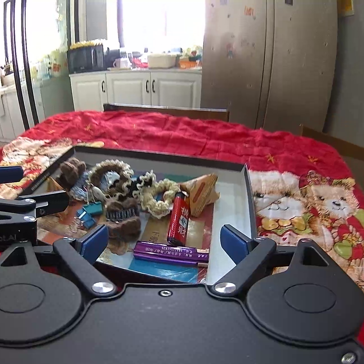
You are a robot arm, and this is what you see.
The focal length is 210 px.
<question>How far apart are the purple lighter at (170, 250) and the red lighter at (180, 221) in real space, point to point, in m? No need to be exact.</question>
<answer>0.04 meters</answer>
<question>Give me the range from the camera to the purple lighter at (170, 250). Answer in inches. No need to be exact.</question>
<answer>9 inches</answer>
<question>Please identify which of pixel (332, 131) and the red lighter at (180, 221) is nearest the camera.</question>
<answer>the red lighter at (180, 221)</answer>
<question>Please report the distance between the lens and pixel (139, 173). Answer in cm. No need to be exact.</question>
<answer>35 centimeters</answer>
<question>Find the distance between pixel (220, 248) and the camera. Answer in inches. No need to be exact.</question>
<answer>9 inches</answer>
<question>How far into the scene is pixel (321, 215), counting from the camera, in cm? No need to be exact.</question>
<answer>29 centimeters</answer>
